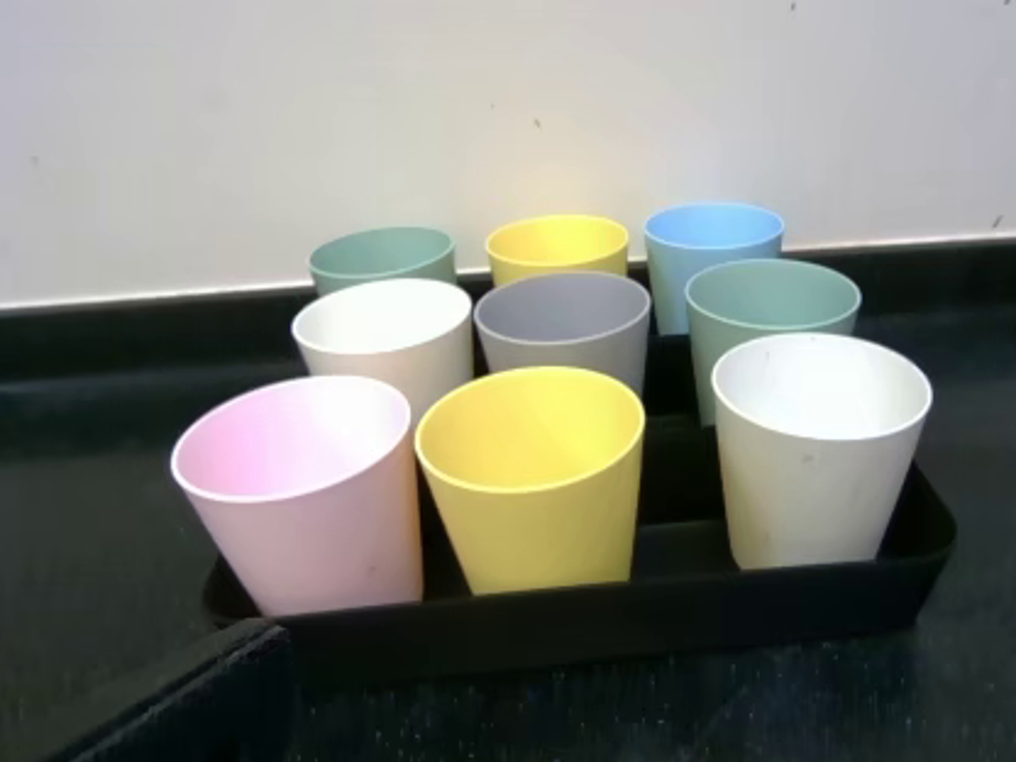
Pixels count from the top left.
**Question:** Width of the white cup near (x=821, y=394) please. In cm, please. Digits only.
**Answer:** 6.3

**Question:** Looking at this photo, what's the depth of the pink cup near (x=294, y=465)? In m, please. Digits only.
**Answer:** 0.288

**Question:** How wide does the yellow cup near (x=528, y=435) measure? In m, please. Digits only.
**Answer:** 0.065

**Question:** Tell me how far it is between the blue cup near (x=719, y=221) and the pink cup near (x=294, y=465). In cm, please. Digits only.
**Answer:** 28.0

